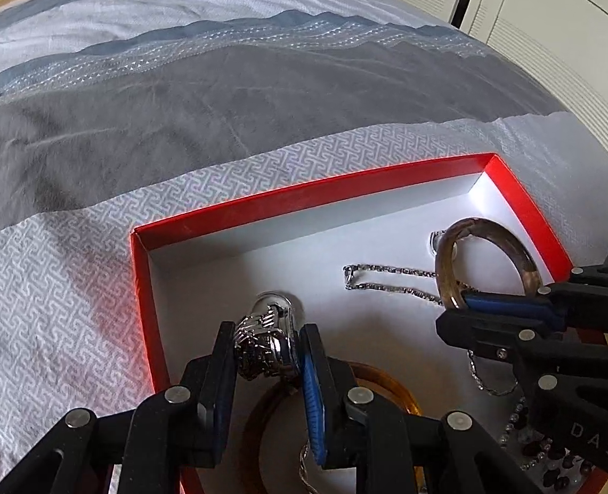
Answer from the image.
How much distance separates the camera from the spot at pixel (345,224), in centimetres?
17.0 centimetres.
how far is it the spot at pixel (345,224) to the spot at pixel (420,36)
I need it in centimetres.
The distance is about 42.3 centimetres.
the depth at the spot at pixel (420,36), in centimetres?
Depth: 40.8 centimetres.
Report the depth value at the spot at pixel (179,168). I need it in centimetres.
Somewhere near 17.2 centimetres.
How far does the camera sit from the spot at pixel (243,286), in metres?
Roughly 0.143 metres.
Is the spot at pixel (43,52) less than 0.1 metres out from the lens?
No.
